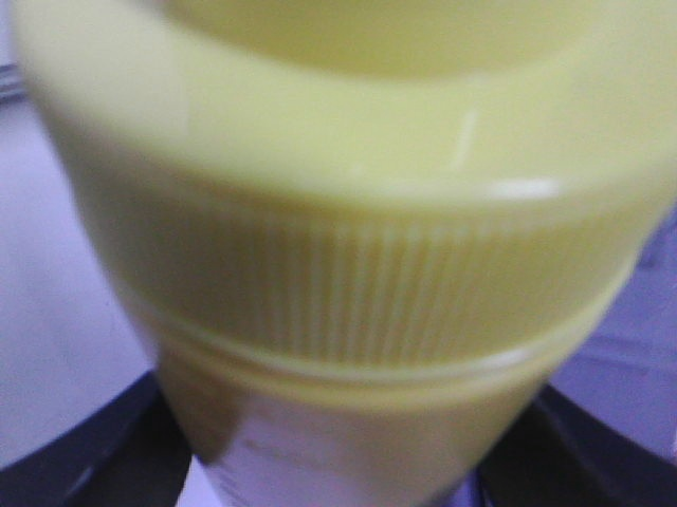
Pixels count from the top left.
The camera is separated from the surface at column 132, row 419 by 6.9 cm.
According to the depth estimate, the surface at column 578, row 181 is 21.6 cm from the camera.
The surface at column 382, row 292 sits 7.8 cm from the camera.
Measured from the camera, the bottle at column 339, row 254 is 7.0 cm away.
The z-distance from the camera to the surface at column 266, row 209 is 7.1 cm.
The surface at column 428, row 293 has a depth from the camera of 9.2 cm.
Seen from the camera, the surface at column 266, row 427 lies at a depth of 8.2 cm.
